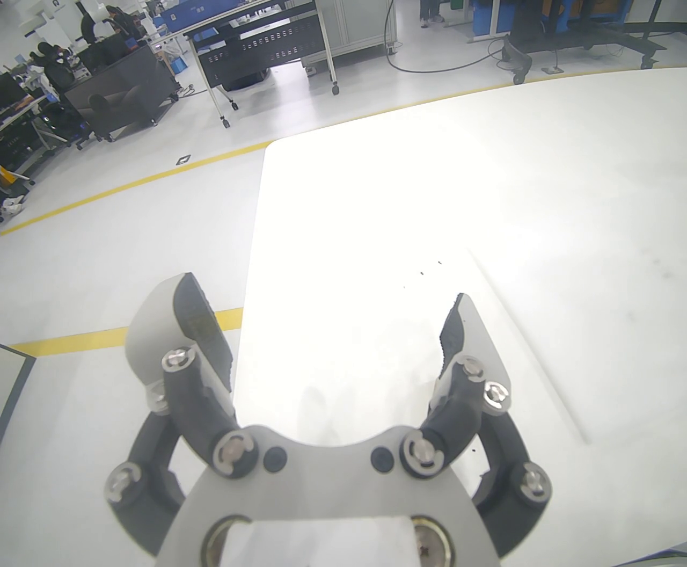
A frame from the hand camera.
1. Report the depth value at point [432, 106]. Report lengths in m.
Along the camera's viewing axis, point [432, 106] is 0.437 m out.
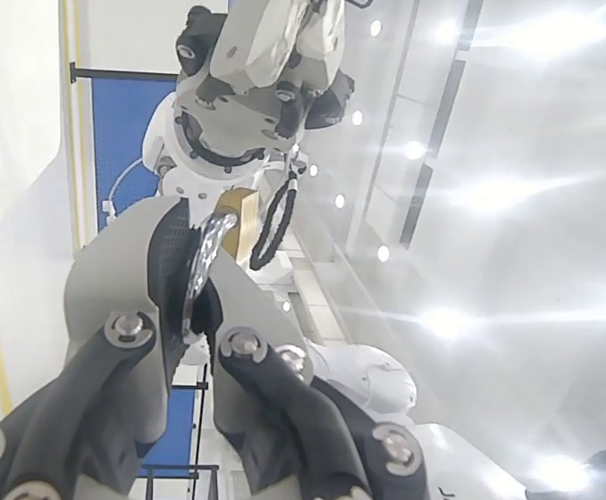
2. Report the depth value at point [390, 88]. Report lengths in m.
Along the camera's viewing axis, point [390, 88] is 5.324 m out.
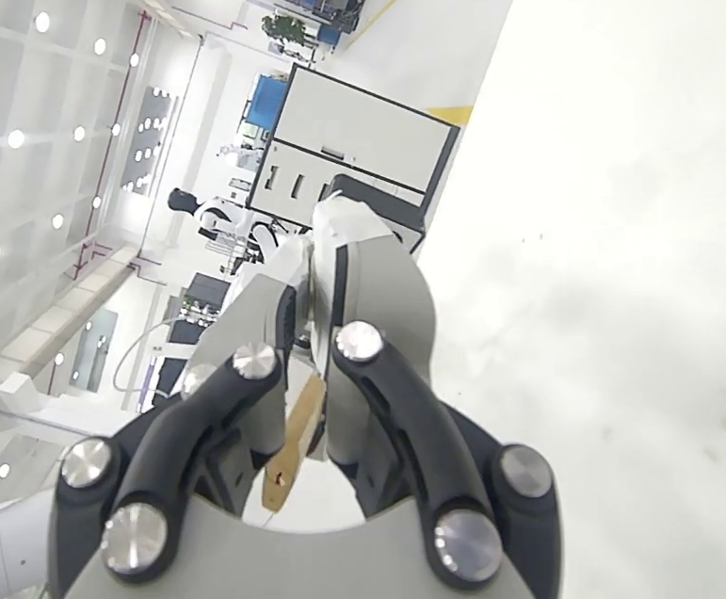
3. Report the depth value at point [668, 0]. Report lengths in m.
Along the camera's viewing axis, point [668, 0] is 0.318 m out.
